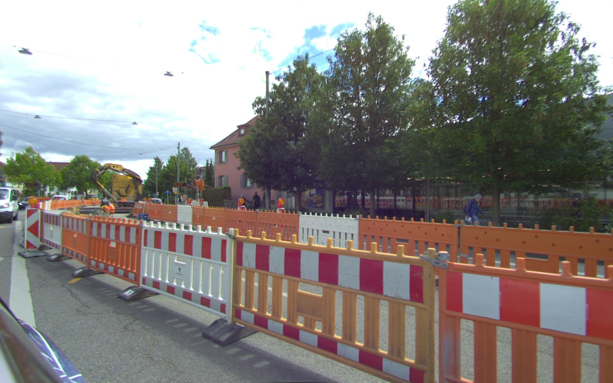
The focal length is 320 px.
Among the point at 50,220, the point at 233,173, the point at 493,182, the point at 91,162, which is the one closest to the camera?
the point at 50,220

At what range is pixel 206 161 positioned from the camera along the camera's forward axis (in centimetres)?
6870

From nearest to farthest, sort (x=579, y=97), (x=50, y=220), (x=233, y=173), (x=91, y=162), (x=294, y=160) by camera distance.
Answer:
1. (x=50, y=220)
2. (x=579, y=97)
3. (x=294, y=160)
4. (x=233, y=173)
5. (x=91, y=162)

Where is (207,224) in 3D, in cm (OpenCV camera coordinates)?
(-391, 137, 1326)

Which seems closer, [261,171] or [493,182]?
[493,182]

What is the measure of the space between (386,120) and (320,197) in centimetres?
1240

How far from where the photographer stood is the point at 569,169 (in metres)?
10.8

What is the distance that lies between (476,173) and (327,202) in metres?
14.7

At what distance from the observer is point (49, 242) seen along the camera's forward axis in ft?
27.2

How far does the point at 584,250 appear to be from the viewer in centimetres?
422

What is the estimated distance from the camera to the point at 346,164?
17.2m

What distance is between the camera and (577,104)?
9860 millimetres

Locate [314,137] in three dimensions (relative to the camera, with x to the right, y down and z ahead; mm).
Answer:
(762, -2975, 18250)

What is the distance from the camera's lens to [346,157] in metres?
17.5

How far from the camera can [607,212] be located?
10436mm

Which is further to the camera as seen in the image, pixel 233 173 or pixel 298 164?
pixel 233 173

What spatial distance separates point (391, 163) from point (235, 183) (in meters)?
24.0

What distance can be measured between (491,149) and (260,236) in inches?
360

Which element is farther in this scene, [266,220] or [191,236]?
[191,236]

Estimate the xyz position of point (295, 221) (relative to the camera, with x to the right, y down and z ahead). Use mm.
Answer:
(-183, 840, 8840)

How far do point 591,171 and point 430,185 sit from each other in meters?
9.06

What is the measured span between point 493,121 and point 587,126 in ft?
8.62

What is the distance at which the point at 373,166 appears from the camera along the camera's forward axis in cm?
1471
